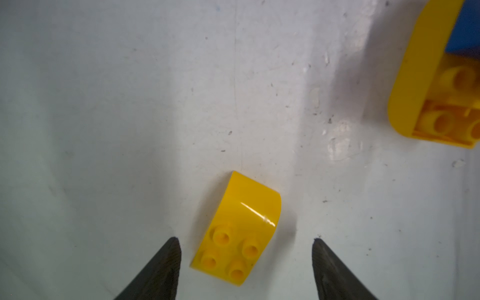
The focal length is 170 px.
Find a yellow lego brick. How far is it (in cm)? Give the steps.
Position in the image: (242, 227)
Edges: (212, 219), (267, 243)
Size in the image = √((267 - 212)² + (243 - 219)²) = 60 px
Physical size ≈ 2.8 cm
Depth = focal length × physical size / size in the image = 170 × 2.8 / 60 = 7.9 cm
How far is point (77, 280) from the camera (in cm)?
11.4
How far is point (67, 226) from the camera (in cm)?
10.2
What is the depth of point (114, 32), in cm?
7.4
